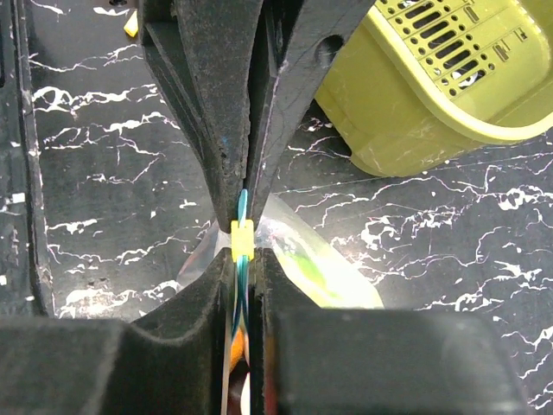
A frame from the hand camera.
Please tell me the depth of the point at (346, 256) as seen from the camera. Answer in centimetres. 40
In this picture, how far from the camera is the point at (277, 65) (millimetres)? 103
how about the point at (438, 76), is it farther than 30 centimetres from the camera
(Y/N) Y
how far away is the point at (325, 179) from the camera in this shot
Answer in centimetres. 41
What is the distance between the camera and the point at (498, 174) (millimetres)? 470
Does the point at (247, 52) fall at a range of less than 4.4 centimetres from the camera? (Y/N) N
